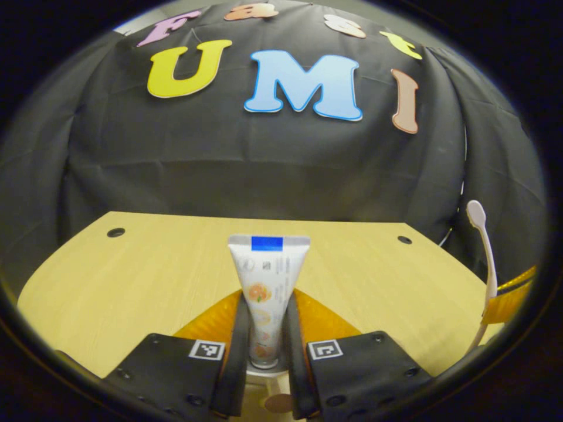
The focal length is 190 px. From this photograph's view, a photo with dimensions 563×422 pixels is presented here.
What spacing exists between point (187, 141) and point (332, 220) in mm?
596

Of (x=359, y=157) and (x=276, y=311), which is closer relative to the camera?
(x=276, y=311)

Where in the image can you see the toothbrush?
(476, 214)

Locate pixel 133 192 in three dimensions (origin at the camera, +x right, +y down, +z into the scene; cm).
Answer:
(-57.2, -8.9, 56.1)

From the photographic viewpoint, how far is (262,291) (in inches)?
4.08

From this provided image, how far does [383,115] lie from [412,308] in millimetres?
678

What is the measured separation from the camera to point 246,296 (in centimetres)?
10.6

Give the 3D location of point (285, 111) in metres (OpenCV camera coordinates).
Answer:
(0.019, -0.368, 0.529)

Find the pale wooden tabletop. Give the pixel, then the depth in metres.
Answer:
(138, 275), 0.256 metres

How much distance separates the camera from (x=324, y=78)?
48.1cm

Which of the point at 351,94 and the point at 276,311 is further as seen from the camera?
the point at 351,94

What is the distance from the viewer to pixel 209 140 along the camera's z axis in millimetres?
538

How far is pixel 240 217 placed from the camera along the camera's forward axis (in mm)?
637

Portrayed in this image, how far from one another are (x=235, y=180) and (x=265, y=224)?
0.193m

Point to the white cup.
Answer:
(262, 375)

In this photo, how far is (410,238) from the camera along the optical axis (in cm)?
57.2

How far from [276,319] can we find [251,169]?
54.3 cm

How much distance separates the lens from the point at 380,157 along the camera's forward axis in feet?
1.935

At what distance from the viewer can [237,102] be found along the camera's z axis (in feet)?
1.652

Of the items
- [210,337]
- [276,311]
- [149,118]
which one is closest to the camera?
[210,337]
